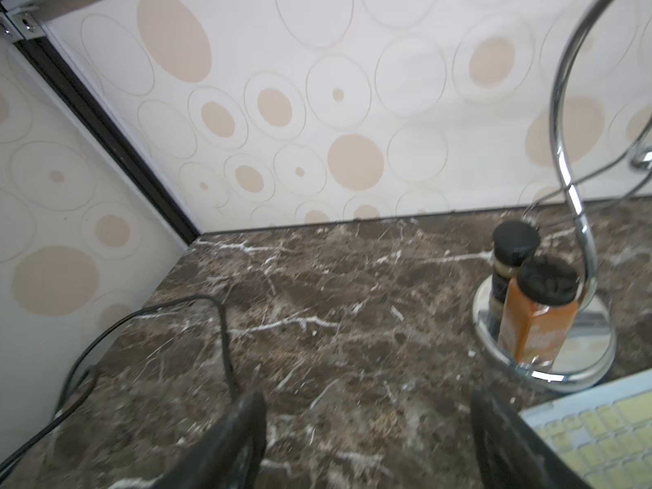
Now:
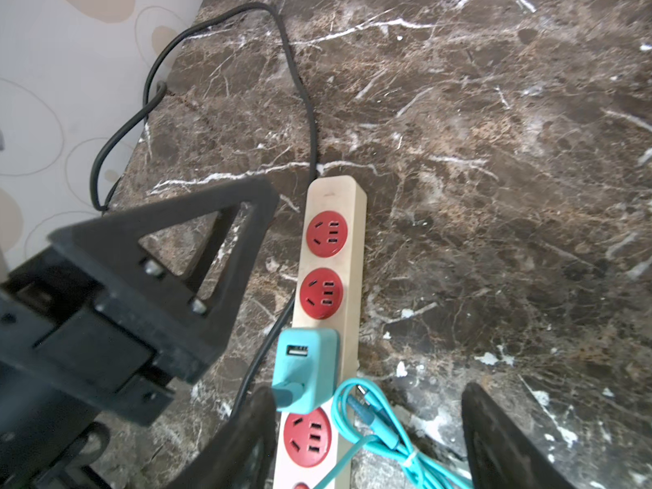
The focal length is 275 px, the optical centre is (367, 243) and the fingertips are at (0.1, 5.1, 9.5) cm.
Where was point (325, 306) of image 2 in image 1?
out of view
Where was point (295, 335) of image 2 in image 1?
out of view
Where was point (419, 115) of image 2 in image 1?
[328, 407]
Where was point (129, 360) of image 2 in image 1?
out of view
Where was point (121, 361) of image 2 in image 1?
out of view
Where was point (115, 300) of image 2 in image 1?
out of view
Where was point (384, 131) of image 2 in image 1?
[299, 423]
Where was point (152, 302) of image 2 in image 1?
out of view
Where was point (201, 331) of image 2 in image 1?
out of view
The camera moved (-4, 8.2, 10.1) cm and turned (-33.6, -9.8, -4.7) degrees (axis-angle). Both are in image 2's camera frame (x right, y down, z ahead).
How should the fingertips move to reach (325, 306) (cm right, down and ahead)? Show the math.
Same point in image 1: out of view, so can't triangulate
Depth ≈ 20.6 cm
Right of the camera ≈ -3.1 cm
Down from the camera ≈ 4.4 cm
From the fingertips = (right, down, depth) − fingertips = (-3.1, 4.4, 20.6) − (0.1, 5.1, 9.5) = (-3.2, -0.7, 11.1) cm
Between the fingers? no
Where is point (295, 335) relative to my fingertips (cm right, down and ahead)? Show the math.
Same point in image 1: out of view, so can't triangulate
Depth ≈ 15.5 cm
Right of the camera ≈ -4.1 cm
Down from the camera ≈ 4.8 cm
From the fingertips = (right, down, depth) − fingertips = (-4.1, 4.8, 15.5) − (0.1, 5.1, 9.5) = (-4.2, -0.3, 6.0) cm
Between the fingers? no
